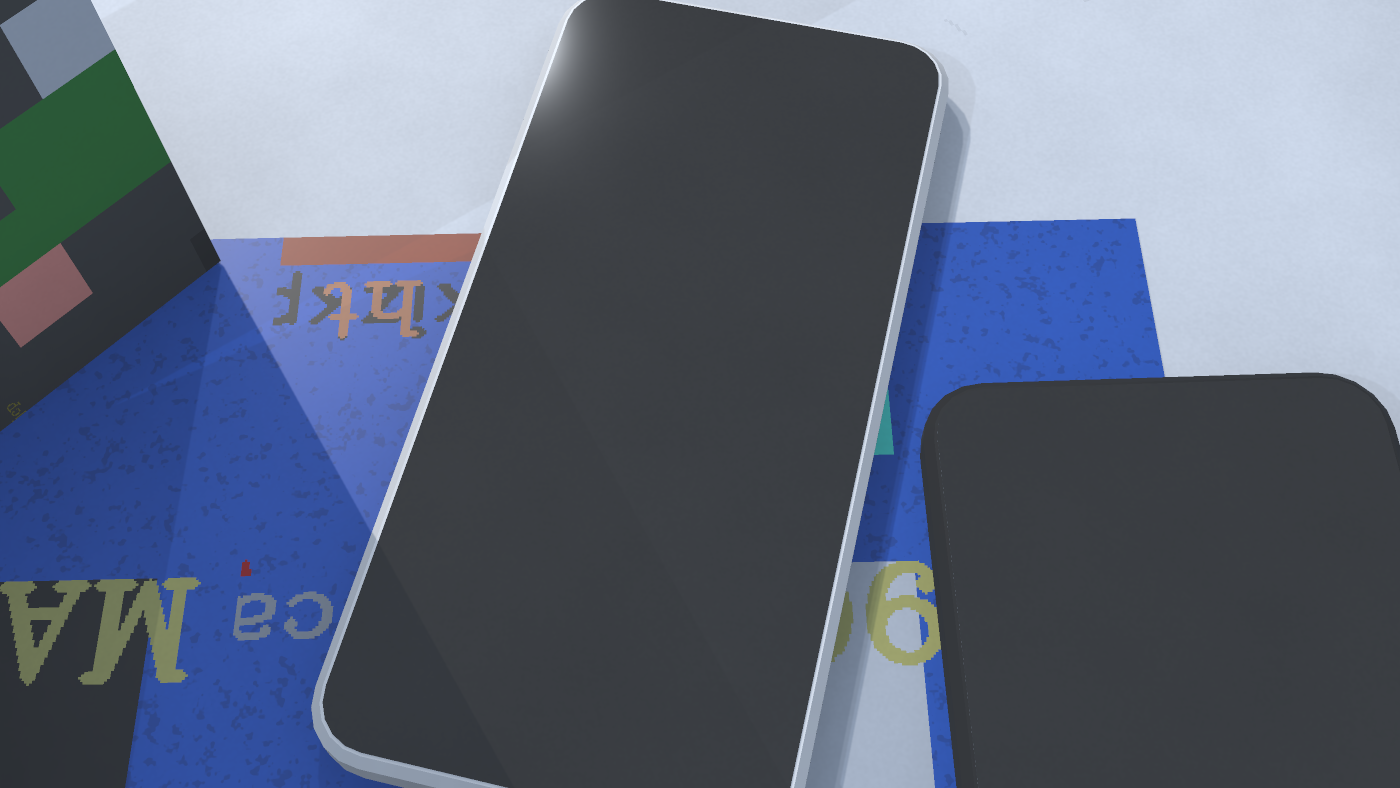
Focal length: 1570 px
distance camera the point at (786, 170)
273mm.

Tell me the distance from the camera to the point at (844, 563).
239mm.

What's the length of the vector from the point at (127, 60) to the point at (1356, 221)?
227mm.

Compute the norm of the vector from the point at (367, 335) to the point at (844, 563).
91mm.

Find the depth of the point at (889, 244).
265mm.

